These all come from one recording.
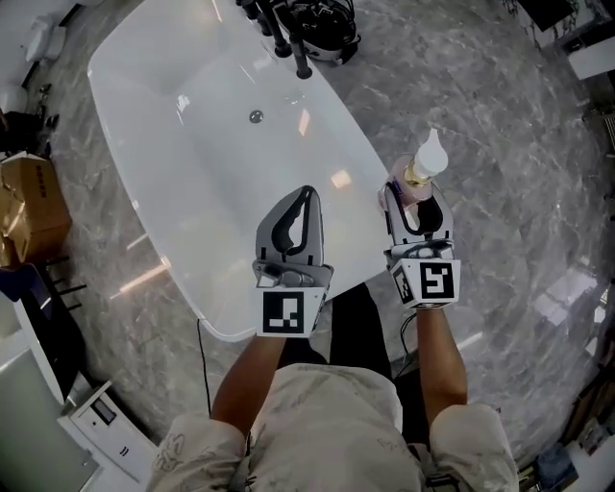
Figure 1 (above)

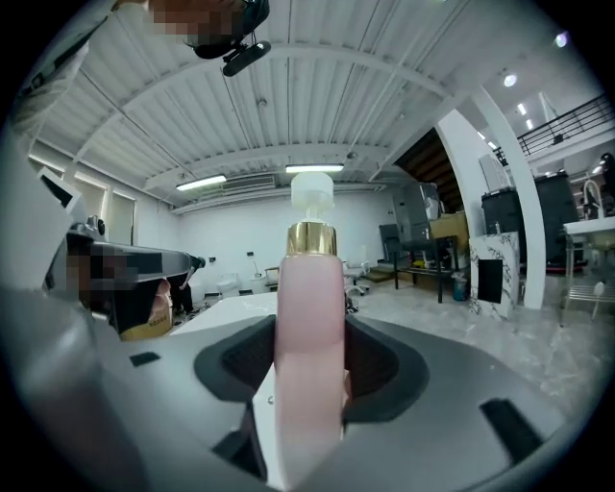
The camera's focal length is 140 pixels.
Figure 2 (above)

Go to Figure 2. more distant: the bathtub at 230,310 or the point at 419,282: The point at 419,282.
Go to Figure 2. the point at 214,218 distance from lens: 3.84 metres.
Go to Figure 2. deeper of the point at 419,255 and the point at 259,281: The point at 259,281.
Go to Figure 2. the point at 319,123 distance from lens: 1.99 metres.
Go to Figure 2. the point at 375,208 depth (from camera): 4.42 metres.
